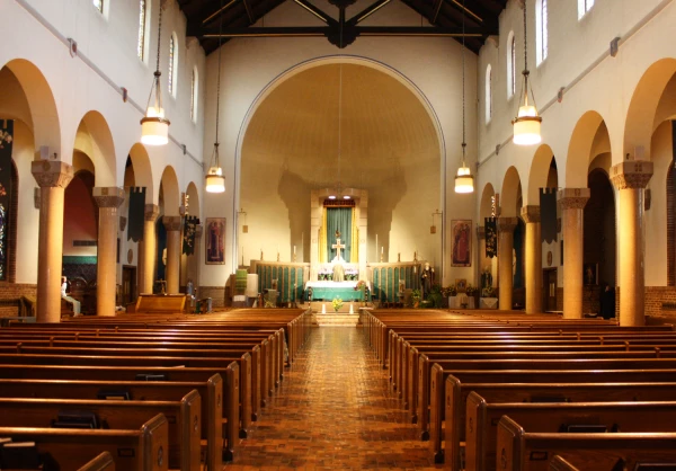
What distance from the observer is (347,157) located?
28969 millimetres

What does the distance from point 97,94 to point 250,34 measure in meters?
8.84

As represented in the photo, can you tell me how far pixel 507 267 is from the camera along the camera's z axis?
2136 cm

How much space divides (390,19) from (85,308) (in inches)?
576

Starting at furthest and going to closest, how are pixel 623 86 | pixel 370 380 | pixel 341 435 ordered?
pixel 623 86 > pixel 370 380 > pixel 341 435

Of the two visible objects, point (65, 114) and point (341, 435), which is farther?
point (65, 114)

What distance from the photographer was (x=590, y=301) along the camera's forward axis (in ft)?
69.7

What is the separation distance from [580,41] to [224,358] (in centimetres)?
1161

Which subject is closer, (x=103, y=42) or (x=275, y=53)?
(x=103, y=42)

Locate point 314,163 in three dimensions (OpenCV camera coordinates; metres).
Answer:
(-0.99, -3.08, 29.08)

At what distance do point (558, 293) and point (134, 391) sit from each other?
18.5 meters

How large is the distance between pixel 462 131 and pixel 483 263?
16.1 feet

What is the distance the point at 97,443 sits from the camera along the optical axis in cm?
282

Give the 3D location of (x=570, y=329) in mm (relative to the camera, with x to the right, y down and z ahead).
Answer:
(3560, 1439, 10328)

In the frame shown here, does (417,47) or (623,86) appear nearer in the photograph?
(623,86)

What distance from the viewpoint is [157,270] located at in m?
27.5

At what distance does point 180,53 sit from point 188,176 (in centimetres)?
406

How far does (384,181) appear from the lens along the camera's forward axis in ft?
94.7

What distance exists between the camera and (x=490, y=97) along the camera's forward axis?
76.3ft

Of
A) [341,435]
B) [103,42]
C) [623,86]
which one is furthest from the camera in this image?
[103,42]

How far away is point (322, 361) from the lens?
12.0 meters

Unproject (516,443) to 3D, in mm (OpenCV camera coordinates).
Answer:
(772, 899, 2920)

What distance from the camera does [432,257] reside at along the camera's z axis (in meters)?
26.6
